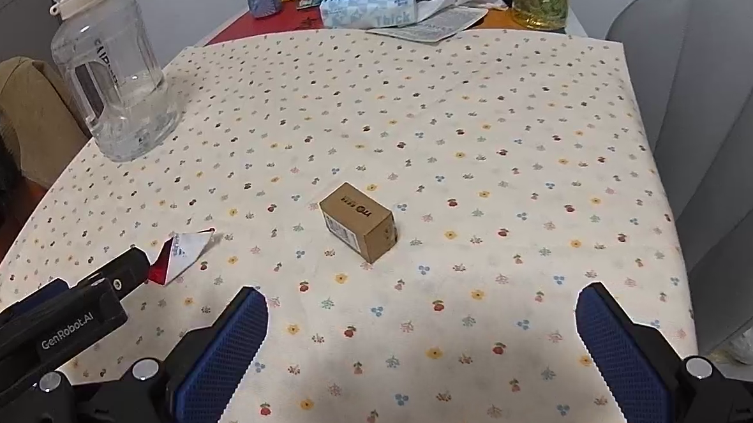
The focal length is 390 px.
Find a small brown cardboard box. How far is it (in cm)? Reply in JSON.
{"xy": [354, 217], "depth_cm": 24.9}
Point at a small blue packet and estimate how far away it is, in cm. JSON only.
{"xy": [375, 4], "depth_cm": 52.3}
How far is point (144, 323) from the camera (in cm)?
22.3
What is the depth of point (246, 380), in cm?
19.8
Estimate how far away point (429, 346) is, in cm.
21.5
